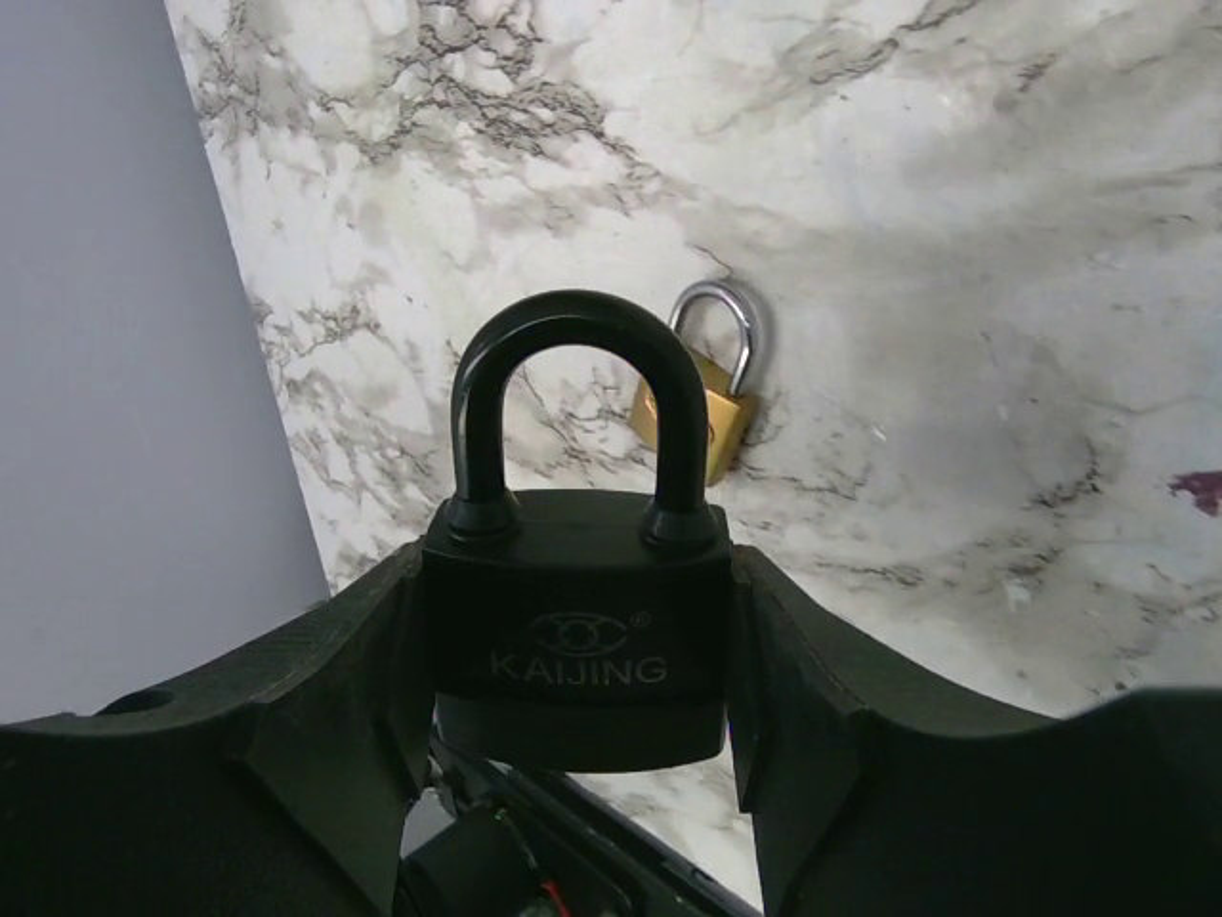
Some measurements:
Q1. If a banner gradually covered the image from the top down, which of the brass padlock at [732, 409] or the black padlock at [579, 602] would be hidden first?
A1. the brass padlock

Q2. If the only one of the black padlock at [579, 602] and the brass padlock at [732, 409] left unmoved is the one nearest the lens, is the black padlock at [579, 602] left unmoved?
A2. yes

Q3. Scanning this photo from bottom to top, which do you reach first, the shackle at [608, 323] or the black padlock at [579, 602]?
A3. the black padlock

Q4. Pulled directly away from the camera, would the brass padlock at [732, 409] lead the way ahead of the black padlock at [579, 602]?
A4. yes

